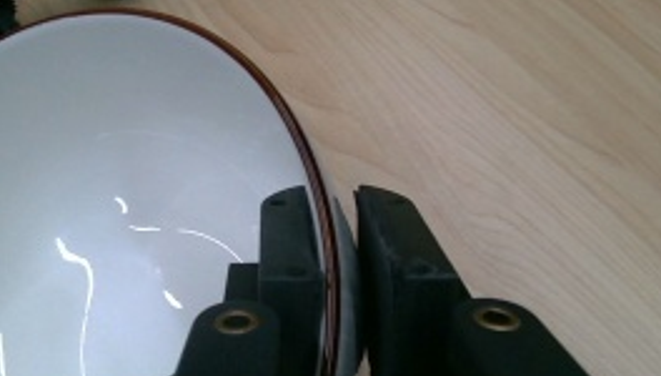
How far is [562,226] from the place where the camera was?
0.913 ft

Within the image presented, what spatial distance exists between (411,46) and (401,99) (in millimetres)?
38

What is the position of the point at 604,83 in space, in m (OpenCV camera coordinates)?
(0.151, -0.057, 0.313)

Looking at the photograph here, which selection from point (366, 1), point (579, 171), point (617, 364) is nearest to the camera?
point (617, 364)

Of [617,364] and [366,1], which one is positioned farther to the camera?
[366,1]

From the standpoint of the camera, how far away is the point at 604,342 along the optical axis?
255mm

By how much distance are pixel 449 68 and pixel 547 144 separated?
0.07 meters

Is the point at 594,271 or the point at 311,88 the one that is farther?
the point at 311,88

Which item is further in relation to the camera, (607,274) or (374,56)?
(374,56)

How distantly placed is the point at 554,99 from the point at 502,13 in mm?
65

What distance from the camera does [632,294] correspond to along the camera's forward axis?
264 millimetres

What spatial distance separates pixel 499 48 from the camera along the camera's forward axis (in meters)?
0.33

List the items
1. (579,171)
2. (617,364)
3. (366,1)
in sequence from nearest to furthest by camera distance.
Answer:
(617,364)
(579,171)
(366,1)

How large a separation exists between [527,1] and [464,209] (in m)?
0.14

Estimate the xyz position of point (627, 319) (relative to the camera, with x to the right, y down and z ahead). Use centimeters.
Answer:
(13.5, 6.0, 25.9)

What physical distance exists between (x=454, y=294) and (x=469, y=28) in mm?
286

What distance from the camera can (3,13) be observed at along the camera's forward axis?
10.57 inches

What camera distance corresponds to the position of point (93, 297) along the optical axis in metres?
0.17

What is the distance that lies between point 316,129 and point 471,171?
86mm

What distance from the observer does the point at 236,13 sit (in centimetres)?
34.3

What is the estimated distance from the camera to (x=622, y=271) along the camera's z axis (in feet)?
0.88

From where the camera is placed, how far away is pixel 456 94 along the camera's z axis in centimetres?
31.3

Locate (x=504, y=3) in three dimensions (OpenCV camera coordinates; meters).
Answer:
(0.105, -0.112, 0.339)
